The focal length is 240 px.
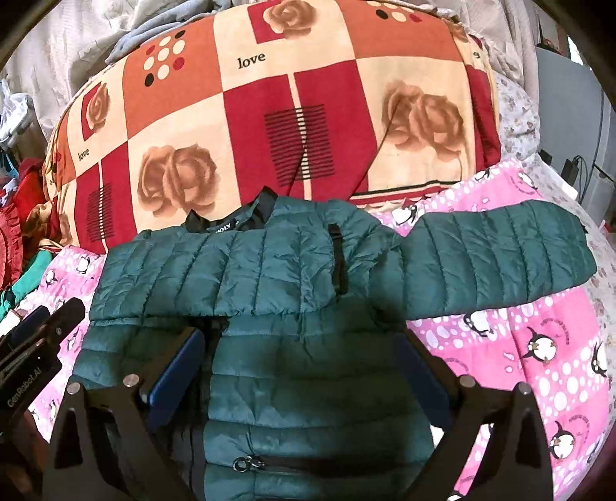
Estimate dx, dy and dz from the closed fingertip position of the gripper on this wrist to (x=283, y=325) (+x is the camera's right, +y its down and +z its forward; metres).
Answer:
(-0.017, 0.030, 0.119)

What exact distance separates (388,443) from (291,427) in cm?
8.4

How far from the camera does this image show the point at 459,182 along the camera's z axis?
1.154 feet

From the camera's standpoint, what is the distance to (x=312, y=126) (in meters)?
0.366

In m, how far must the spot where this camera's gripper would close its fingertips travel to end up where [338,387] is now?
0.101

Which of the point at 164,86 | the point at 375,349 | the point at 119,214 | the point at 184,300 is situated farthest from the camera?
the point at 119,214

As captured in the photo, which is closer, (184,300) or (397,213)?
(184,300)

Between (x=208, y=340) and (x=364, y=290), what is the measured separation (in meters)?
0.183

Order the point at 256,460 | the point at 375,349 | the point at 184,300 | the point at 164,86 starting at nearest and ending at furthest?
the point at 256,460
the point at 375,349
the point at 184,300
the point at 164,86

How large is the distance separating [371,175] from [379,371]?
0.321 meters

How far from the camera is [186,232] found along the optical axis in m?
0.391

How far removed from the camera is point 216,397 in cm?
18.8

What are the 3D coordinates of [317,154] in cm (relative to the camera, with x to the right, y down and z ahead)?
(3.4, -19.0, 38.0)

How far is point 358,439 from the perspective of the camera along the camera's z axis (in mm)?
149

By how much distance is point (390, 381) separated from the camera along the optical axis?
0.599ft

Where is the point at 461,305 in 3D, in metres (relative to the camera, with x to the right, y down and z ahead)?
(0.174, 0.044, 0.204)

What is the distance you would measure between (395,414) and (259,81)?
20.35 inches

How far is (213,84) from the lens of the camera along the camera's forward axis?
33.6 centimetres

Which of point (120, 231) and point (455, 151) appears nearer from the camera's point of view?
point (455, 151)

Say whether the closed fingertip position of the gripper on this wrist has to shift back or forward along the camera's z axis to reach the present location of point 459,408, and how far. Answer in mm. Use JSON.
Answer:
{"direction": "back", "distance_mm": 77}

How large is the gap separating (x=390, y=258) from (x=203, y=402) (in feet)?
0.837

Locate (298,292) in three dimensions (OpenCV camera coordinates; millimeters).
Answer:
(1, 33, 273)

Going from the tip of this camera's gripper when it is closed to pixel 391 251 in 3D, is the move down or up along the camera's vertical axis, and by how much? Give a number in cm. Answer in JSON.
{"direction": "up", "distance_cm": 5.1}

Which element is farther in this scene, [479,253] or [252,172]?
[252,172]

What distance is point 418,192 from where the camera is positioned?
37.6 cm

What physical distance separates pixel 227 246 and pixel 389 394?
0.269 metres

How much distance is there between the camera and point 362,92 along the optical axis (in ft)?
1.090
